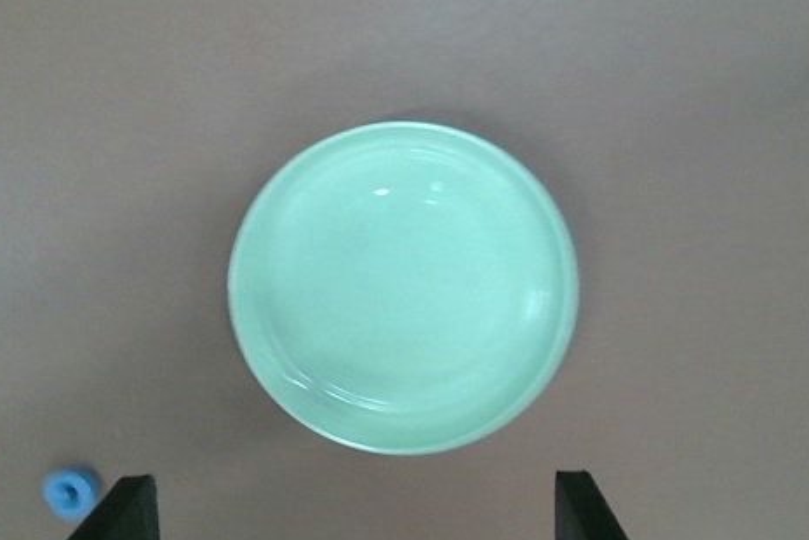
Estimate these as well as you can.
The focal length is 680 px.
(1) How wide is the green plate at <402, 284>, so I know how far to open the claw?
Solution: The real width of the green plate at <402, 284> is roughly 19.9 cm.
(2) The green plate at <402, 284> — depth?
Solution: The green plate at <402, 284> is at a depth of 40.9 cm.
